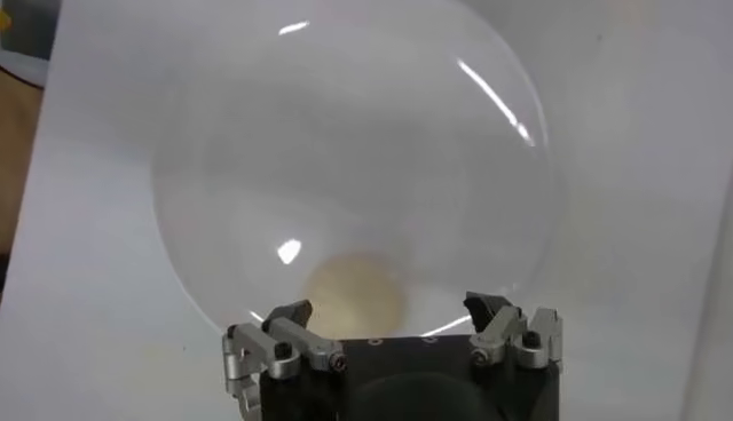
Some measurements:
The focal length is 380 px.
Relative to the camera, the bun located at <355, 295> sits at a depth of 12.1 inches.
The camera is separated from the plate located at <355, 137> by 12.1 inches.
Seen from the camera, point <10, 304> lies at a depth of 11.4 inches.
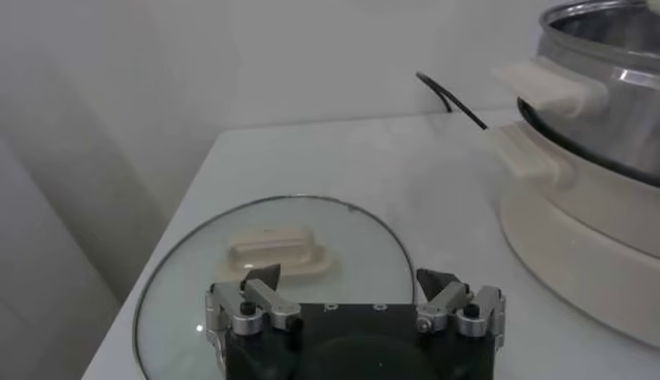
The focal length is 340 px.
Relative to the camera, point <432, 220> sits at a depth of 16.9 inches.
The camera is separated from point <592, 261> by 11.1 inches.
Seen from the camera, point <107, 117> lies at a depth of 25.3 inches.
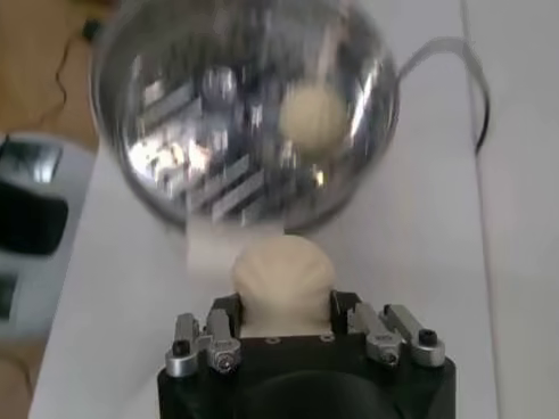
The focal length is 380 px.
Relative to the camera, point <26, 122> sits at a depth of 53.3 inches.
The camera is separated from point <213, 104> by 16.7 inches.
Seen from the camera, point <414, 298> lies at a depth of 21.5 inches.
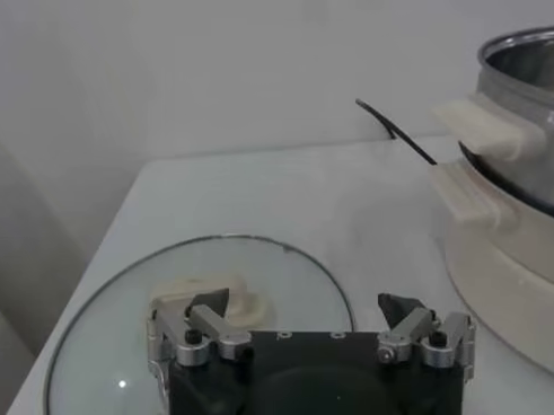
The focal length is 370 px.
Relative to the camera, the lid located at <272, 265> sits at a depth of 17.0 inches.
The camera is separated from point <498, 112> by 10.4 inches.
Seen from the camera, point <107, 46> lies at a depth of 22.3 inches.
